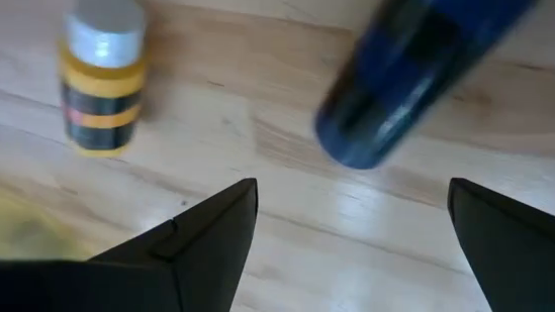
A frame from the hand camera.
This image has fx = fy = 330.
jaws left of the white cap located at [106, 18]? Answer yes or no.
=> no
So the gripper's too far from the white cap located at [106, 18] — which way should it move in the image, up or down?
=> up
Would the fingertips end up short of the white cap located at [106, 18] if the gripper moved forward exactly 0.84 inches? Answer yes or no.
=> yes
